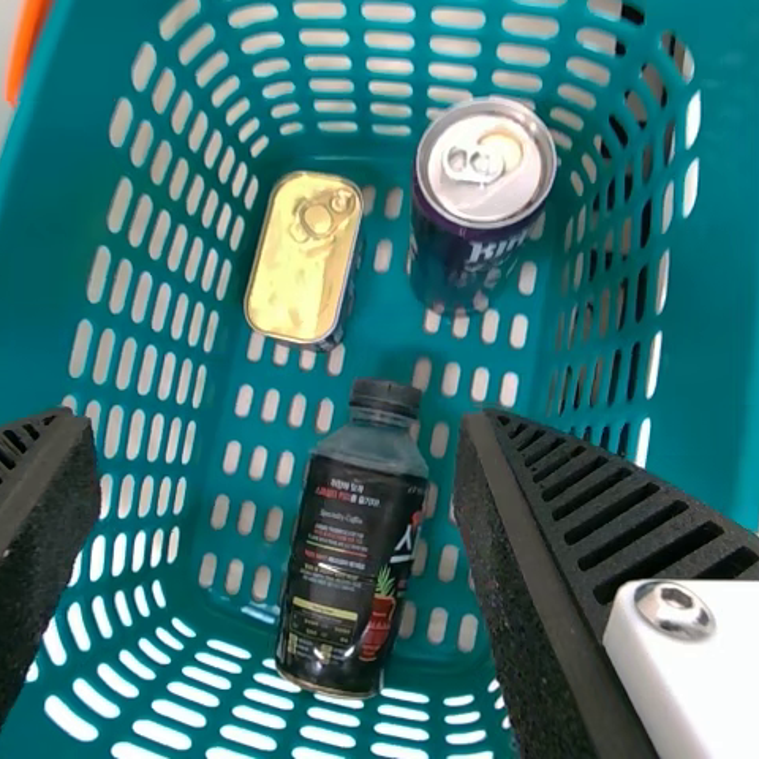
For my lab report, what is the width of the bottle?
About 61 mm
How far is it from the bottle at 366,481 over to the teal plastic basket at 631,336?
About 140 mm
is the can at 484,169 thinner than 28 mm across
No
which of the can at 484,169 and the bottle does the camera see from farther away
The bottle
How far is the teal plastic basket from me, looking through this camera?
About 255 mm
Guess the length of the bottle.
About 160 mm
